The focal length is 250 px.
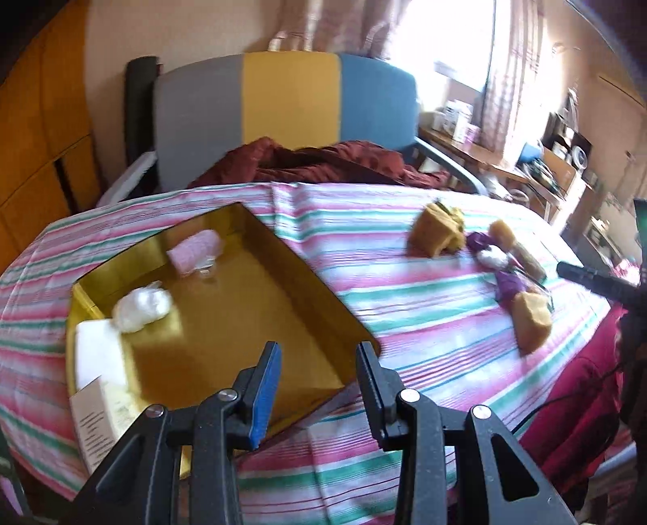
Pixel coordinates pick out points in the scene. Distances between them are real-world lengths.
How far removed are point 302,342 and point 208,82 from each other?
3.279ft

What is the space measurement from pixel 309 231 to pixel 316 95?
75.1 cm

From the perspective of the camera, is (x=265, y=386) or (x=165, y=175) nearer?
(x=265, y=386)

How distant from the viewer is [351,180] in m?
0.576

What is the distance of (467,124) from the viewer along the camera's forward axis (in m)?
1.036

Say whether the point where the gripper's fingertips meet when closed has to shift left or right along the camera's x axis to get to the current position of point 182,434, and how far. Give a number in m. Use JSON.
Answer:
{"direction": "left", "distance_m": 0.041}

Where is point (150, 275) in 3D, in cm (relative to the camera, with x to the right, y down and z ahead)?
(-23.4, -1.0, 29.2)

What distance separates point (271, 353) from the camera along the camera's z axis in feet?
0.335

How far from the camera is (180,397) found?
0.193 m

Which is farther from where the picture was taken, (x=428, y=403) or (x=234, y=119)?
(x=234, y=119)

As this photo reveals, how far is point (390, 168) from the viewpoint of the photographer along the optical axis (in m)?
0.603

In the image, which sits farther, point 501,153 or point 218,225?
point 501,153

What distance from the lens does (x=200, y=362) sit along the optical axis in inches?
8.73

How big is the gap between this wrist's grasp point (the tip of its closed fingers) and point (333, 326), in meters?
0.118

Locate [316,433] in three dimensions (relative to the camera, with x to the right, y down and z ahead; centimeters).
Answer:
(-0.1, 12.9, 18.5)

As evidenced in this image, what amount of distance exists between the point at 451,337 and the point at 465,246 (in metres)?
0.220

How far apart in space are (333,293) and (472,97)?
1742mm

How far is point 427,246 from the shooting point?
35.7cm

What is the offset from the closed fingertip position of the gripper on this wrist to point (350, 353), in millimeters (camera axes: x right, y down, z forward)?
(32, 35, 107)

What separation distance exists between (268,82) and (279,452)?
105.3 cm

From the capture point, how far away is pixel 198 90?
25.90 inches

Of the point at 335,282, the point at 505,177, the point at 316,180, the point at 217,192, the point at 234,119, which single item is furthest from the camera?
the point at 505,177

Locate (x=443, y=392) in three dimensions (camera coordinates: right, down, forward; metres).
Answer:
(0.127, 0.112, 0.211)

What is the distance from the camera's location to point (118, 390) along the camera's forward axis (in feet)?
0.518

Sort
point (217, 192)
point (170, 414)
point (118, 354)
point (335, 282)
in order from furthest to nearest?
point (217, 192)
point (335, 282)
point (118, 354)
point (170, 414)

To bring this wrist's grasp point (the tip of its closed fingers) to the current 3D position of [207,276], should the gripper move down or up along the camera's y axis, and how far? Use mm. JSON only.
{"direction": "up", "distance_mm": 43}

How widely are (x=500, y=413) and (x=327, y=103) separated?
1049 mm
